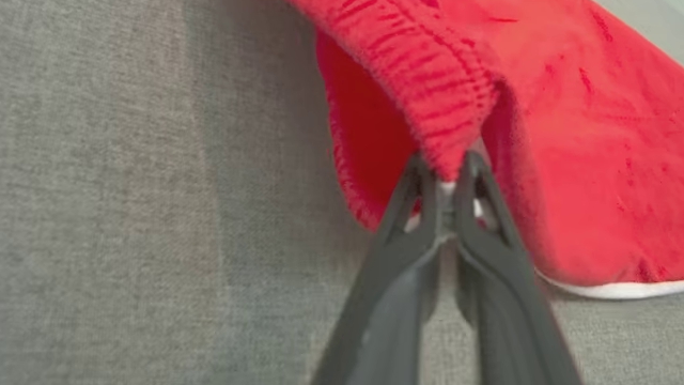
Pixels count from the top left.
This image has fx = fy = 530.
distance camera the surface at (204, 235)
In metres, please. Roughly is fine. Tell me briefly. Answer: Maybe 0.14 meters.
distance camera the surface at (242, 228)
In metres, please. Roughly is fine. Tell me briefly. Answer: Maybe 0.14 meters.
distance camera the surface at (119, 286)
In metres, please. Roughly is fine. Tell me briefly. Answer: Maybe 0.12 meters.
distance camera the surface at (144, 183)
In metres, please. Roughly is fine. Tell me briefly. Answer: Maybe 0.13 meters.
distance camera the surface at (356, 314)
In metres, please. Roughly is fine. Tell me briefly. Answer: Maybe 0.07 meters.
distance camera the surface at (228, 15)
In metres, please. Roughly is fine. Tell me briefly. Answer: Maybe 0.16 meters.
